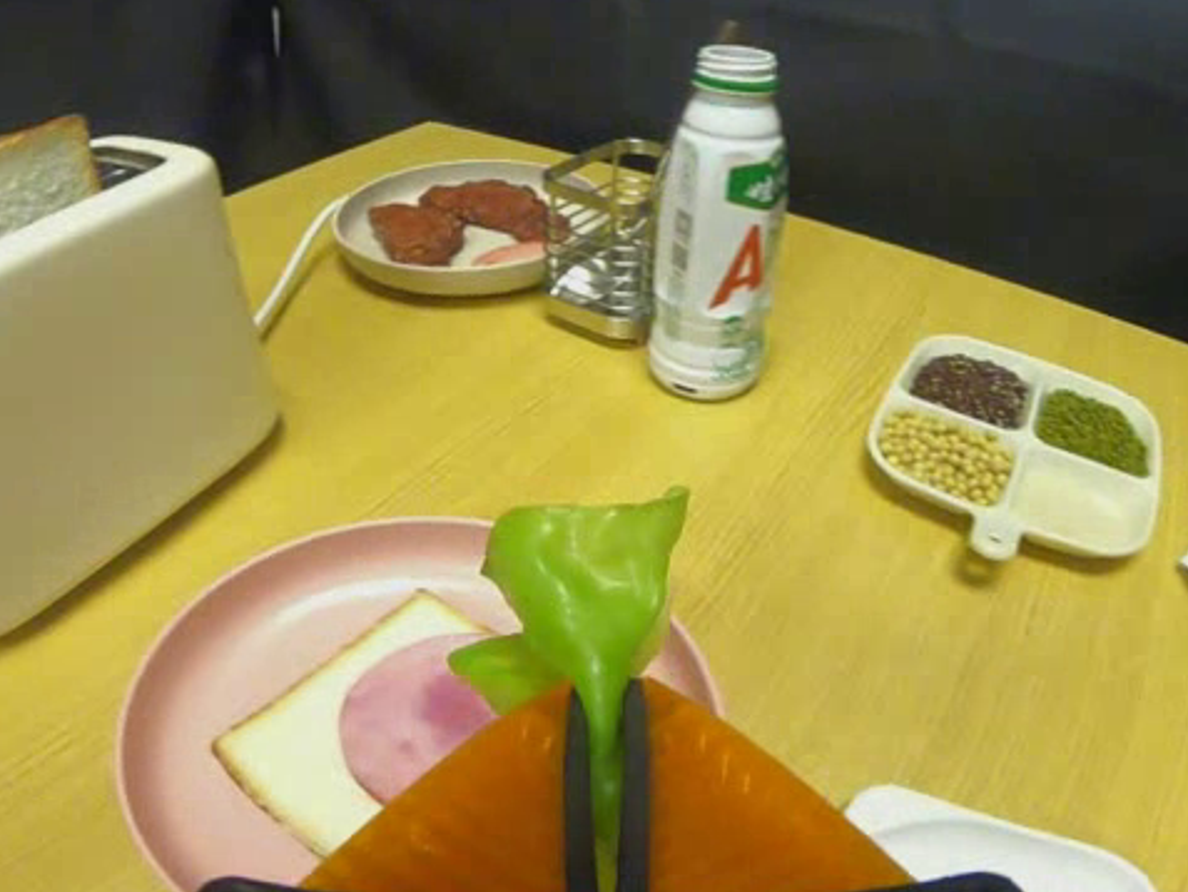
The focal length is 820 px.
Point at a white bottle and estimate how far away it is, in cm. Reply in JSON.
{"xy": [728, 153], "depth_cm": 36.0}
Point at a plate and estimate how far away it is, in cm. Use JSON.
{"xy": [330, 581], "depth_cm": 31.4}
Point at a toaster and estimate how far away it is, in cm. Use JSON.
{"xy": [8, 402], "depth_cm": 24.8}
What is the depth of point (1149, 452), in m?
0.37
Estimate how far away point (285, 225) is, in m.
0.65
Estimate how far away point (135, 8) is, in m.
0.87
